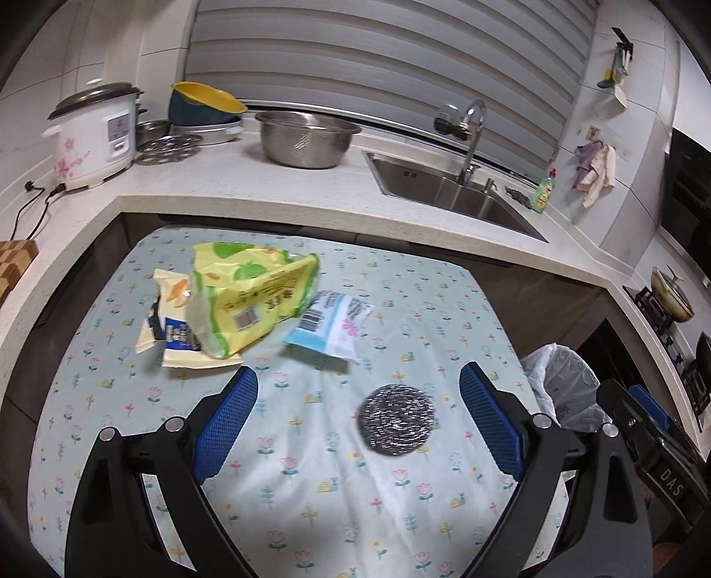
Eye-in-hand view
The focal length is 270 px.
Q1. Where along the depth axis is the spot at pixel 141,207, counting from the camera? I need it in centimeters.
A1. 40

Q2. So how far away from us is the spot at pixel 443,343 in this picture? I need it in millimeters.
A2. 380

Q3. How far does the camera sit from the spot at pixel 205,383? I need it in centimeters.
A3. 25

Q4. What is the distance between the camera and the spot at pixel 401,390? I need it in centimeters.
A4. 27

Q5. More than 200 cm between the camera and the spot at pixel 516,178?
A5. no

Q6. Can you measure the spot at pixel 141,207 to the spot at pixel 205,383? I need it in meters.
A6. 0.39

